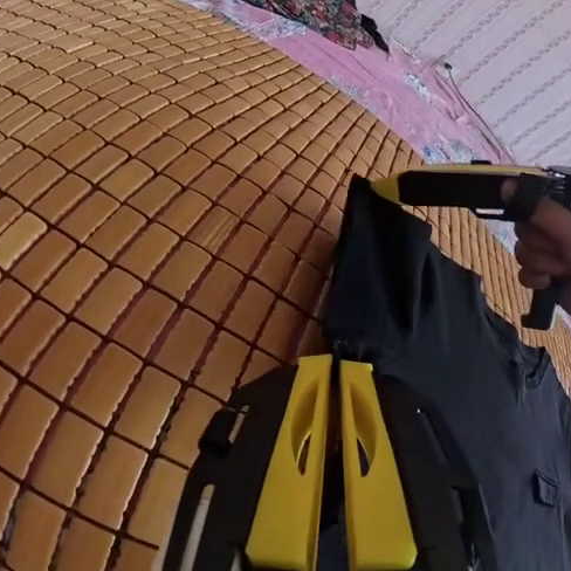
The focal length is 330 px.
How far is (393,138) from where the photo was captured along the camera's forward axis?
529mm

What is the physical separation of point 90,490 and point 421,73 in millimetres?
1474

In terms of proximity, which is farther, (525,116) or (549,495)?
(525,116)

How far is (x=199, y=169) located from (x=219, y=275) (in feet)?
0.350

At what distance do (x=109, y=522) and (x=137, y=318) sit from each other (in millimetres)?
114

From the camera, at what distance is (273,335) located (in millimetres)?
228

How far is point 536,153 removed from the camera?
1446mm

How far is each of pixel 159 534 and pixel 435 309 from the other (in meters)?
0.300

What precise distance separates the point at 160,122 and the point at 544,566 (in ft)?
2.182

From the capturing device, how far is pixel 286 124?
1.248 feet

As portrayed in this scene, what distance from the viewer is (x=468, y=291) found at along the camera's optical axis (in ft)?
1.256

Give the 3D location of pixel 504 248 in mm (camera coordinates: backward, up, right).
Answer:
(-587, 96, 443)

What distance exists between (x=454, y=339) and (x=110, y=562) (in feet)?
1.139

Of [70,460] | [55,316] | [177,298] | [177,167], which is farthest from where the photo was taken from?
[177,167]

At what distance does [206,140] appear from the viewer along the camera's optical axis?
11.77 inches

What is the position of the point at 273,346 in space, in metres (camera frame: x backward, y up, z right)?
(-0.223, -0.041, -0.009)

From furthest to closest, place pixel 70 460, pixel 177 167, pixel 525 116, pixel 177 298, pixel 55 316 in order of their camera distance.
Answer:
pixel 525 116 → pixel 177 167 → pixel 177 298 → pixel 55 316 → pixel 70 460

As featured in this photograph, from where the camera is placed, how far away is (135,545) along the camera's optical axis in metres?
0.121

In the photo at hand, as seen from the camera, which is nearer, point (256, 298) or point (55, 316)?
point (55, 316)

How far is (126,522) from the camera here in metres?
0.126

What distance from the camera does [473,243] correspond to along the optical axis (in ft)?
1.654

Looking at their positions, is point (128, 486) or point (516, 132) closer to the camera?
point (128, 486)

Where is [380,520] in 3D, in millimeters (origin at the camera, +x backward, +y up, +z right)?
(-56, -49, 19)
